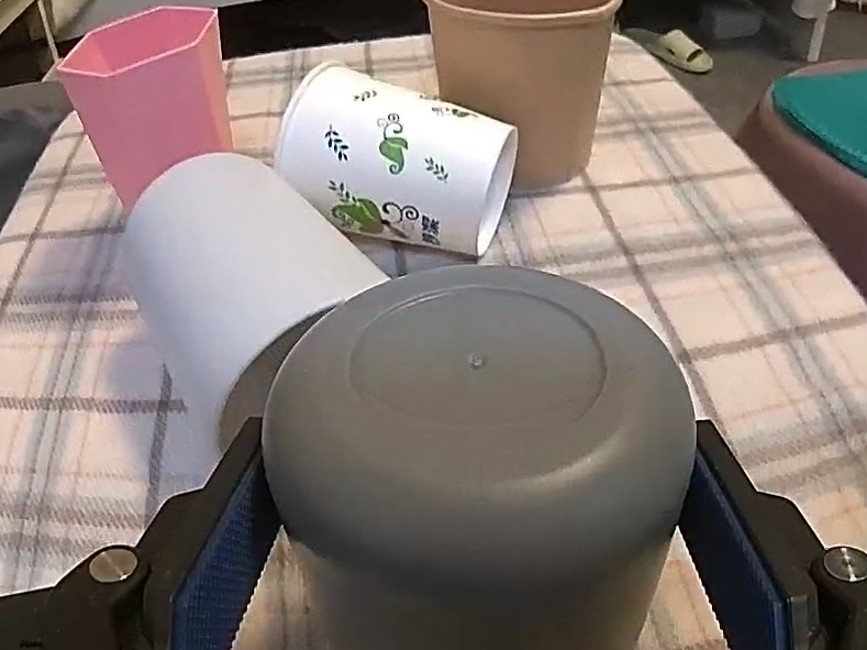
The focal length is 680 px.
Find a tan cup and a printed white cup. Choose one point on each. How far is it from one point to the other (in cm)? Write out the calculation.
Tan cup: at (518, 28), depth ≈ 25.4 cm
Printed white cup: at (390, 162), depth ≈ 24.0 cm
Offset in the image plane ≈ 7.3 cm
Depth offset = 25.4 - 24.0 = 1.4 cm
Straight-line distance = √(offset in the image plane² + depth offset²) = √(7.3² + 1.4²) = 7.4 cm
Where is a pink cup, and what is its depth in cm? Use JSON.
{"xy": [146, 77], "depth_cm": 21.8}
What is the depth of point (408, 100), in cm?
25.0
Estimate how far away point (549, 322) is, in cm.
10.2
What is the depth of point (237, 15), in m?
1.432
